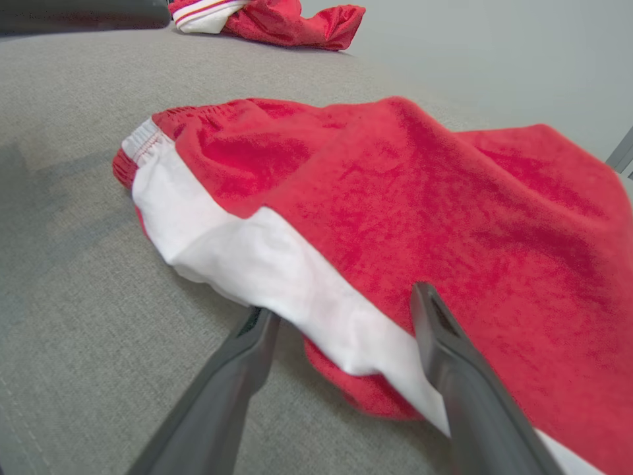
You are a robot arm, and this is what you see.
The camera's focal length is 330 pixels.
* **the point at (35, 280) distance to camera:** 6 in.
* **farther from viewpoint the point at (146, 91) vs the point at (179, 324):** The point at (146, 91).
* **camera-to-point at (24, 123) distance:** 8 in.
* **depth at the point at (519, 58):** 21 in.
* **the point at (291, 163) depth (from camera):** 6 in.
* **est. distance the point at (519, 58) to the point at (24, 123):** 26 in.
